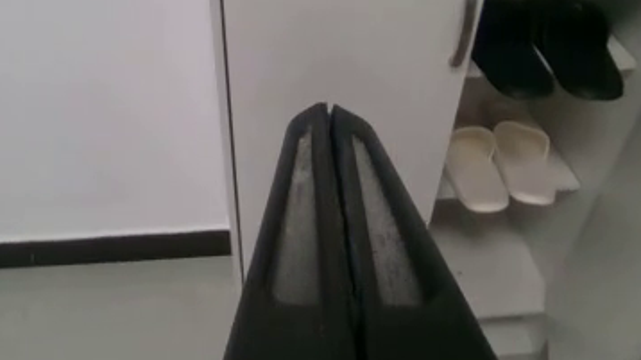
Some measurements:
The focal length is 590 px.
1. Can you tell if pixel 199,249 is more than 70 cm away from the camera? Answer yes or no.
Yes.
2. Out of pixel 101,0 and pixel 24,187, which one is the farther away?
pixel 24,187
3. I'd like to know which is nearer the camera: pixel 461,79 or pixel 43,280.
pixel 461,79
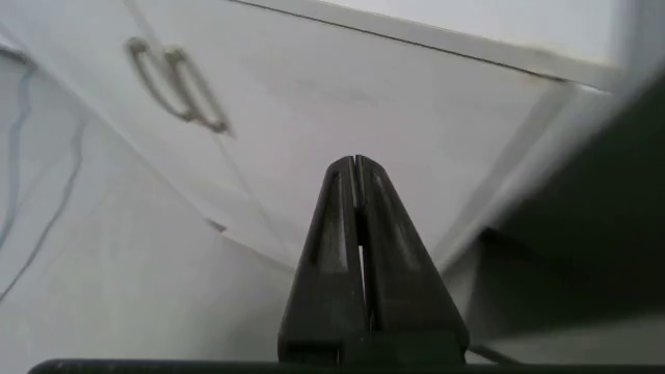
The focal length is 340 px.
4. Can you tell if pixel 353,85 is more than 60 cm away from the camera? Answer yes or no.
No.
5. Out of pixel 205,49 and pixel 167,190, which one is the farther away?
pixel 167,190
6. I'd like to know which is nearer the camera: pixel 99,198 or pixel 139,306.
pixel 139,306
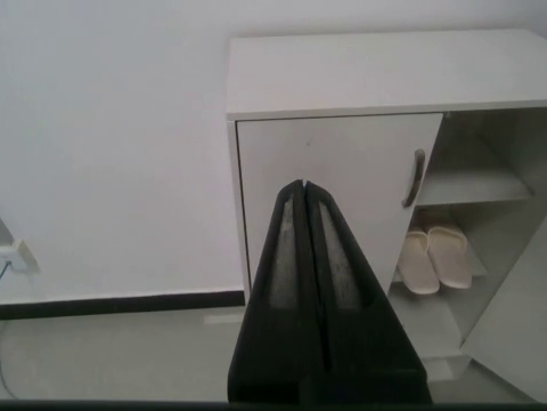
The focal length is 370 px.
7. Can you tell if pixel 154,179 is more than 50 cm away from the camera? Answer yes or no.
Yes.
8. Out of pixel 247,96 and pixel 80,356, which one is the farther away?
pixel 80,356
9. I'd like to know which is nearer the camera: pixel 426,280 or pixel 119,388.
pixel 426,280
